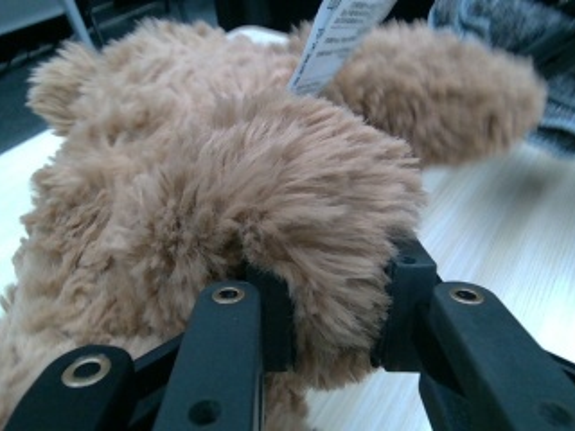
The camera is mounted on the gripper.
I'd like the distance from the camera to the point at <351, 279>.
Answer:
3.2 in.
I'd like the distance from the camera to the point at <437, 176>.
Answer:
12.9 in.
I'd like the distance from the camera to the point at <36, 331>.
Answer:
3.4 in.
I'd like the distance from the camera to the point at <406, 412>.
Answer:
8.1 in.
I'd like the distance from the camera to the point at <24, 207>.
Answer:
12.9 in.
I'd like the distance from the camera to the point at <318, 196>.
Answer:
3.3 in.
